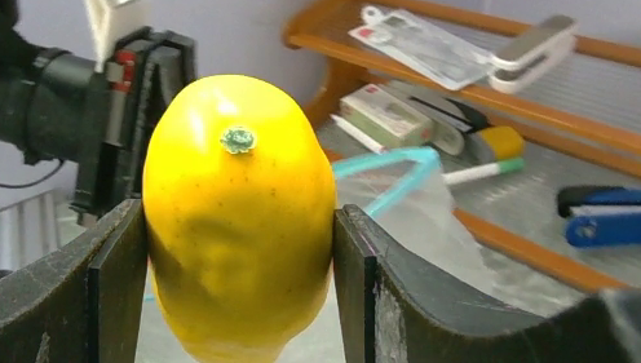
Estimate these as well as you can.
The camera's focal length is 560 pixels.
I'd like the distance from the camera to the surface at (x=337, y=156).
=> 71.7 centimetres
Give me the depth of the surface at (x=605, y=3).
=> 69.5 centimetres
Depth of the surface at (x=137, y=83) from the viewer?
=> 25.7 centimetres
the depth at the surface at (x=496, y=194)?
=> 66.1 centimetres
